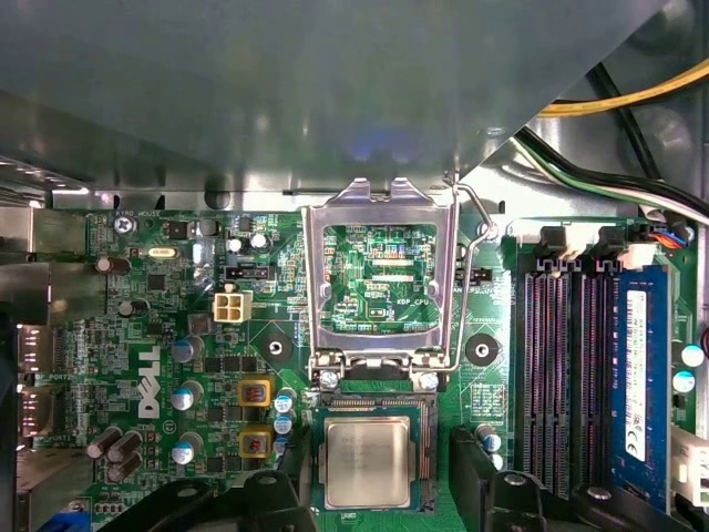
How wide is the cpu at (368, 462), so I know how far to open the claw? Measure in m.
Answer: 0.032 m
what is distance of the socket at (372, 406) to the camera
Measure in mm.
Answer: 155 mm
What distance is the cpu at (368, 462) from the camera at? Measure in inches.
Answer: 6.1 in
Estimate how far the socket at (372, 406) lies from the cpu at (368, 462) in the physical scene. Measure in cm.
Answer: 2.0 cm
